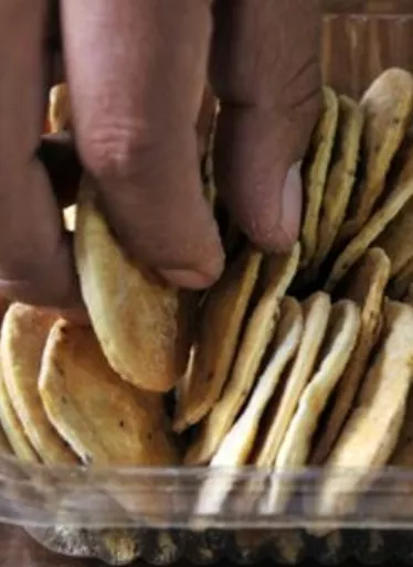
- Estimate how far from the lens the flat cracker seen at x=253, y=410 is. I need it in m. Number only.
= 0.362
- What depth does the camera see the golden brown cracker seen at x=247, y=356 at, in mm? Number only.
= 366
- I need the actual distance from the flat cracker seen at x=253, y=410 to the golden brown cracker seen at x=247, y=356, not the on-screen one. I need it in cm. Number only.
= 1.0
